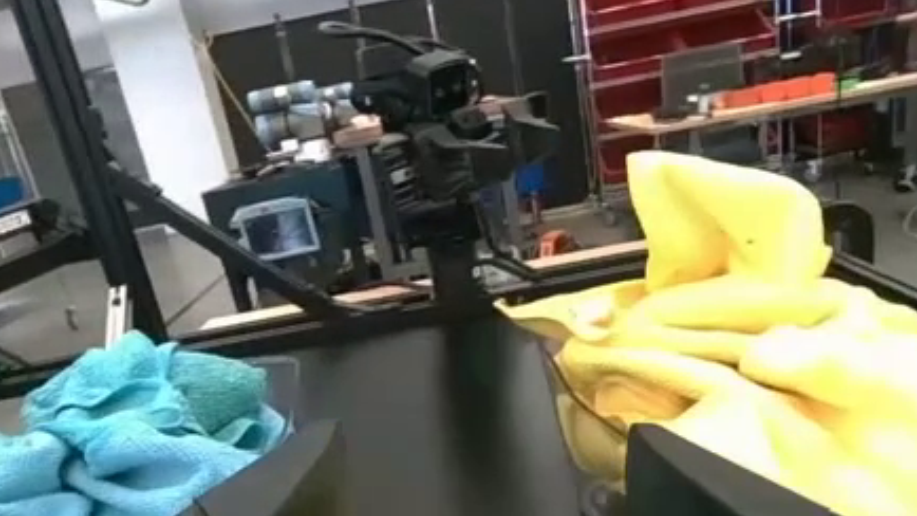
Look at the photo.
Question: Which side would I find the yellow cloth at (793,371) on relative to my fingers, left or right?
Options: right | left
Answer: right

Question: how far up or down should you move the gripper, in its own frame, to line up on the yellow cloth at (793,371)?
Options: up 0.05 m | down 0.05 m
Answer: down 0.05 m

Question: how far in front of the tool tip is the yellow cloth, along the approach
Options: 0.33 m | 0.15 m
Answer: 0.15 m

